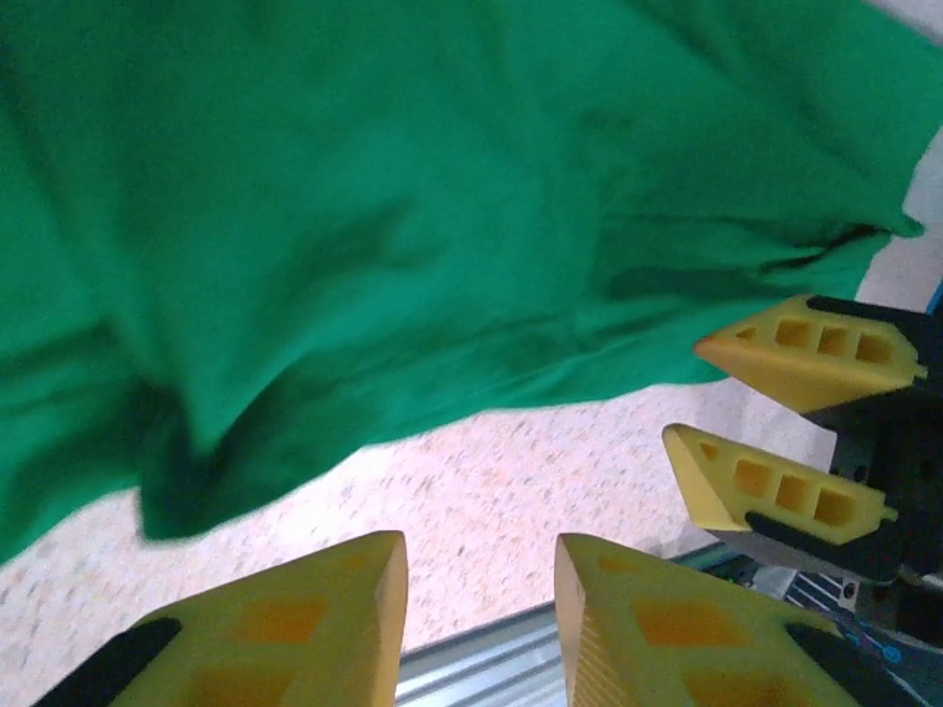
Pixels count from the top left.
- Along the approach axis only, how far from the fingertips to the green cloth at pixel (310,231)? Use a full sentence.
- Depth-wise, along the approach, the green cloth lies in front of the fingers by 0.091 m.
- In the gripper's own coordinates, how far up or down is the green cloth from its approach axis? Use a full sentence.
- For the arm to point straight at the green cloth, its up/down shift in the gripper's own frame is 0.030 m up.
- Gripper needs to go left or right to reach the green cloth? Use a full sentence.
- Aligning the TCP with the green cloth requires a shift to the left.
